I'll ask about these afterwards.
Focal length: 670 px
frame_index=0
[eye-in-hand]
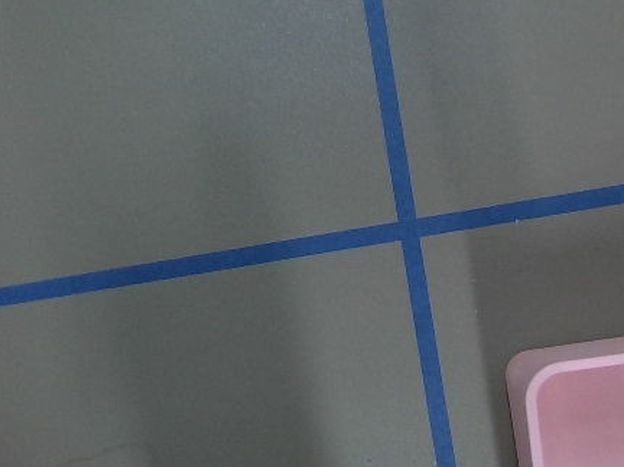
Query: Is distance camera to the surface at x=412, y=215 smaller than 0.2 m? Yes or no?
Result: no
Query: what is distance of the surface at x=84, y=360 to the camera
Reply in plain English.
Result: I'd estimate 0.368 m.
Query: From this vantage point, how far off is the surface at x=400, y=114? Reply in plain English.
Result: It's roughly 0.356 m from the lens.
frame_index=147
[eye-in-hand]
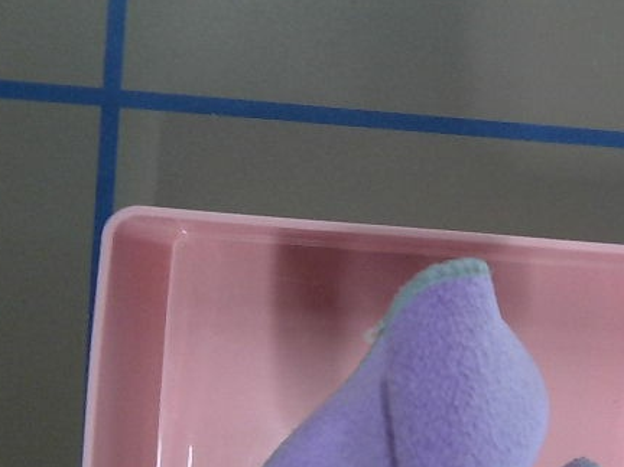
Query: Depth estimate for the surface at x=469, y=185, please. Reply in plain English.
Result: I'd estimate 0.398 m.
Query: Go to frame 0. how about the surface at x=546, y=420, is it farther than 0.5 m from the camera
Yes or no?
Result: no
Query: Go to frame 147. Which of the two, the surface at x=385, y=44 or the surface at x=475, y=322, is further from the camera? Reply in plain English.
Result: The surface at x=385, y=44 is further away.
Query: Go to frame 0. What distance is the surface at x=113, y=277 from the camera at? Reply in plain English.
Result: Roughly 0.369 m from the viewpoint.
